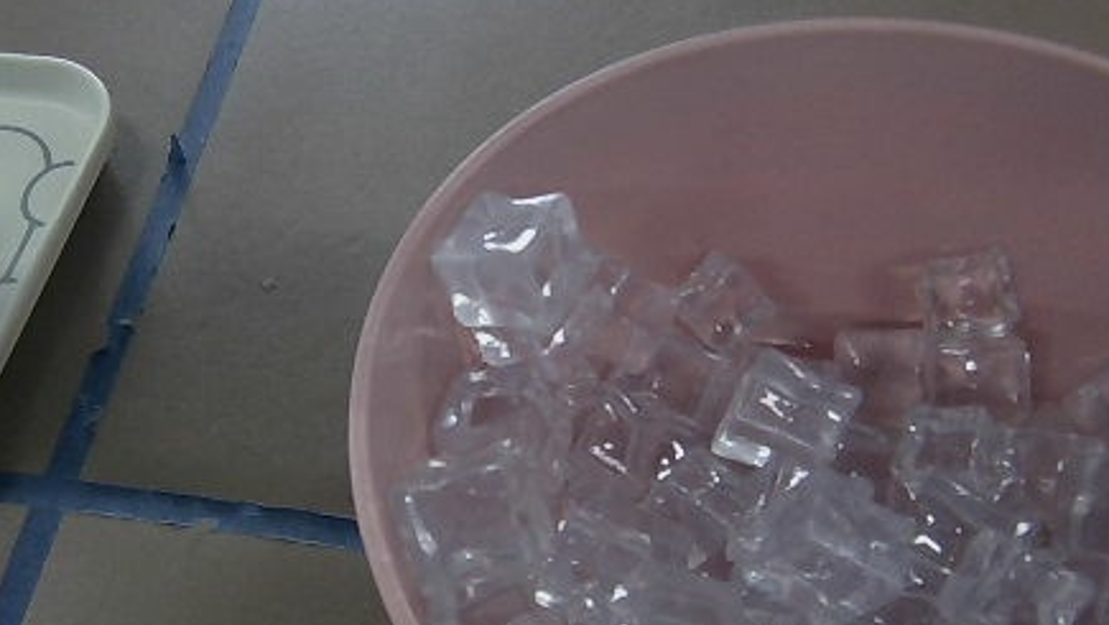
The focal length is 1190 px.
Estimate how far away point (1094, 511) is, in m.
0.25
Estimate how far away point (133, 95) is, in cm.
40.9
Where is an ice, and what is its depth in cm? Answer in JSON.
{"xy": [789, 414], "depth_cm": 26.6}
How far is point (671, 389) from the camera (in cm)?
27.9
